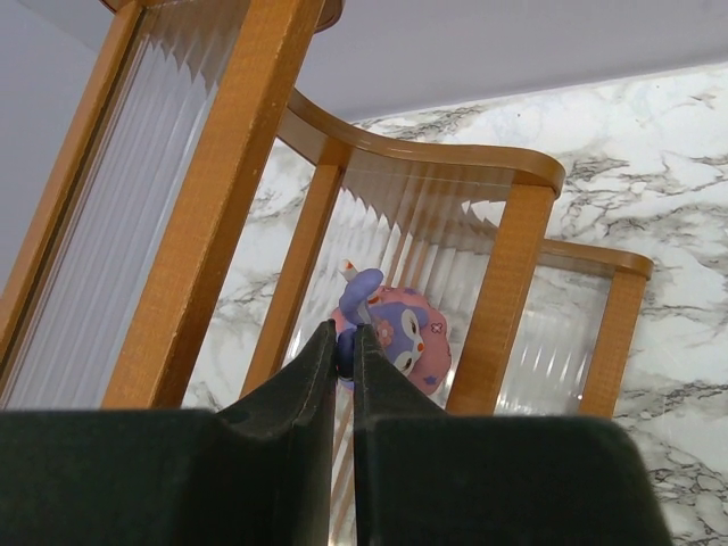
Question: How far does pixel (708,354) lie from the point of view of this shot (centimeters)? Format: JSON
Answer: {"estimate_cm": 28.8}

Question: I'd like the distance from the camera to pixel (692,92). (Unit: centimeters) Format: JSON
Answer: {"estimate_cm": 33.0}

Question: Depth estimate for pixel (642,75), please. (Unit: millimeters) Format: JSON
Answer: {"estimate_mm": 353}

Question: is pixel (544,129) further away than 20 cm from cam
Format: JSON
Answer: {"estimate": true}

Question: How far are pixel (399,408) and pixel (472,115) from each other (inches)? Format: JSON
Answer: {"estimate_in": 15.6}

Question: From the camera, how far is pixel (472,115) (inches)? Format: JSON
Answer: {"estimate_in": 16.6}

